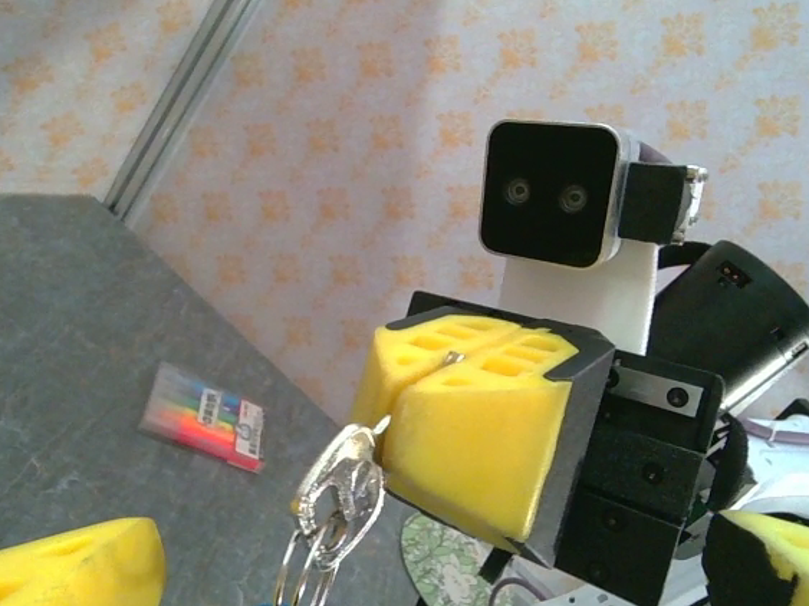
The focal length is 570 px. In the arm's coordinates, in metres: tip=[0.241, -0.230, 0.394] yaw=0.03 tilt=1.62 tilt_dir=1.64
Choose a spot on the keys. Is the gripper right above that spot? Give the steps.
Keys: at (339, 486)
Where the gripper would land: below the picture
Offset right in the picture ~ -0.018 m
Offset up in the picture ~ 0.004 m
Picture right, in the arm's axes = (cos(yaw), sin(yaw)) = (cos(0.03), sin(0.03)) = (1.000, 0.030)
Picture up, in the arm's axes = (-sin(yaw), cos(yaw)) = (-0.030, 1.000)
Move = offset right * picture right + offset up * picture up = -0.018 * (1.000, 0.030) + 0.004 * (-0.030, 1.000) = (-0.018, 0.003) m
New position = tip + move = (0.241, -0.230) + (-0.018, 0.003) = (0.223, -0.227) m
Distance to move = sqrt((-0.018)**2 + 0.003**2) = 0.018 m
Lined up (within 0.02 m)? 0.018 < 0.02, so yes
